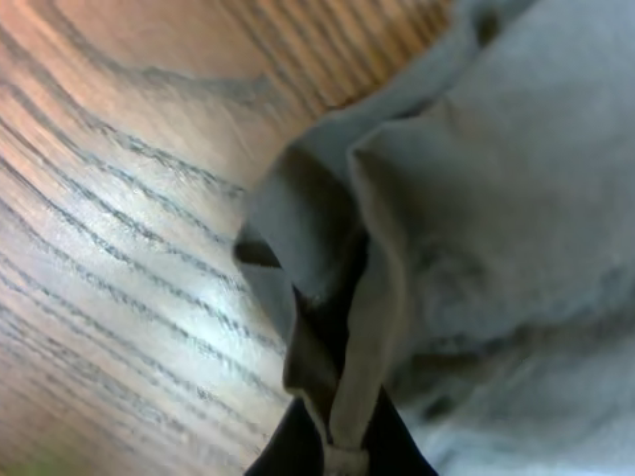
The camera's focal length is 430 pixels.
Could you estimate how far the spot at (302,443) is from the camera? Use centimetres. 6.3 cm
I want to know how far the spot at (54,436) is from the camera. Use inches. 4.5 in
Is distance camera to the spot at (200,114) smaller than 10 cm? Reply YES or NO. YES
